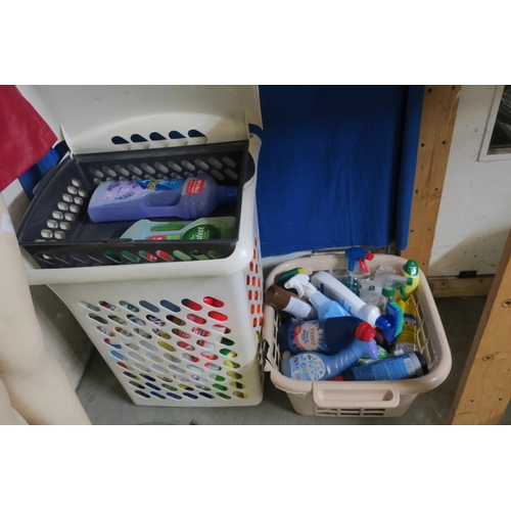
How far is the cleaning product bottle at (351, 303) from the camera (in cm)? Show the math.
Endpoints: (312, 276), (383, 326)
Physical span ≈ 23.5 cm
Apparent span = √((383 − 312)² + (326 − 276)²) = 87 px
Focal length ≈ 390 px
Distance = focal length × physical span ÷ apparent span = 390 × 23.5 ÷ 87 = 105.3 cm
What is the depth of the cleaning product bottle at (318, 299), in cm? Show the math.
Endpoints: (293, 275), (337, 317)
Physical span ≈ 16.5 cm
Apparent span = √((337 − 293)² + (317 − 275)²) = 61 px
Distance = focal length × physical span ÷ apparent span = 390 × 16.5 ÷ 61 = 105.5 cm
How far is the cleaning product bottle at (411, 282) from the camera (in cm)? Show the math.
Endpoints: (410, 259), (406, 299)
Physical span ≈ 10.8 cm
Apparent span = √((410 − 406)² + (299 − 259)²) = 40 px
Distance = focal length × physical span ÷ apparent span = 390 × 10.8 ÷ 40 = 105.3 cm
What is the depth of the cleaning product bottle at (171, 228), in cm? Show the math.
Endpoints: (125, 231), (235, 227)
Physical span ≈ 22.5 cm
Apparent span = √((235 − 125)² + (231 − 227)²) = 110 px
Distance = focal length × physical span ÷ apparent span = 390 × 22.5 ÷ 110 = 79.8 cm
